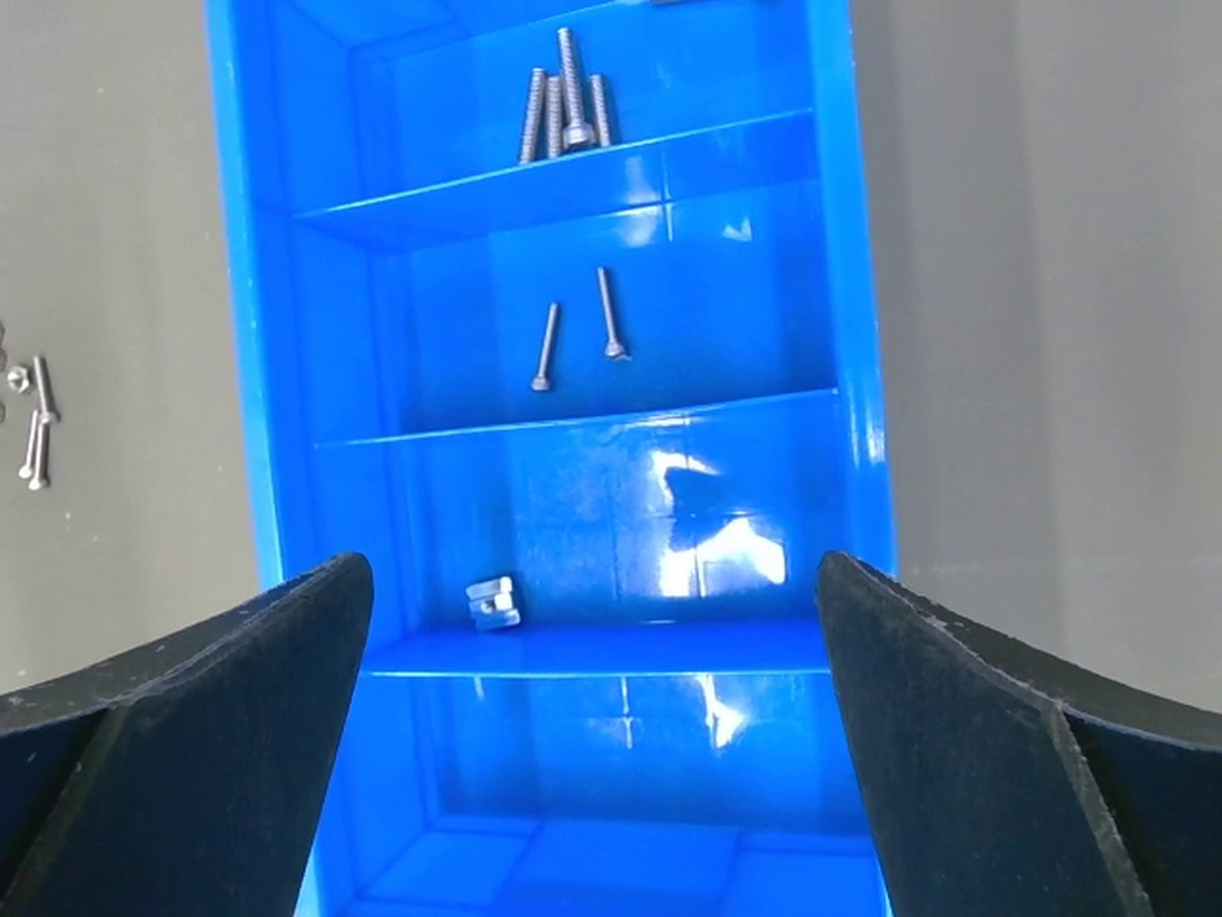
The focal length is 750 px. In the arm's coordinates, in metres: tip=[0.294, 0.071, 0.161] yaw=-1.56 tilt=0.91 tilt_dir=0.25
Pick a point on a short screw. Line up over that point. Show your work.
Short screw: pixel (579, 134)
Where the gripper would land: (704, 520)
Gap right in the picture ≈ -0.046 m
Gap up in the picture ≈ 0.147 m
Picture right, in the arm's axes = (cos(yaw), sin(yaw)) = (cos(-1.56), sin(-1.56)) = (0.011, -1.000)
Picture up, in the arm's axes = (-sin(yaw), cos(yaw)) = (1.000, 0.011)
Move = gap right × picture right + gap up × picture up = -0.046 × (0.011, -1.000) + 0.147 × (1.000, 0.011) = (0.146, 0.048) m
Target = tip + move = (0.294, 0.071) + (0.146, 0.048) = (0.440, 0.119) m
Length of the move = √(0.146² + 0.048²) = 0.154 m
Lined up already (within 0.02 m)? 0.154 ≥ 0.02, so no
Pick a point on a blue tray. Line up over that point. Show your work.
Blue tray: pixel (631, 753)
Where the gripper would land: (704, 520)
Gap right in the picture ≈ -0.030 m
Gap up in the picture ≈ -0.096 m
Picture right, in the arm's axes = (cos(yaw), sin(yaw)) = (cos(-1.56), sin(-1.56)) = (0.011, -1.000)
Picture up, in the arm's axes = (-sin(yaw), cos(yaw)) = (1.000, 0.011)
Move = gap right × picture right + gap up × picture up = -0.030 × (0.011, -1.000) + (-0.096) × (1.000, 0.011) = (-0.096, 0.029) m
Target = tip + move = (0.294, 0.071) + (-0.096, 0.029) = (0.198, 0.100) m
Length of the move = √((-0.096)² + 0.029²) = 0.100 m
Lined up already (within 0.02 m)? 0.100 ≥ 0.02, so no
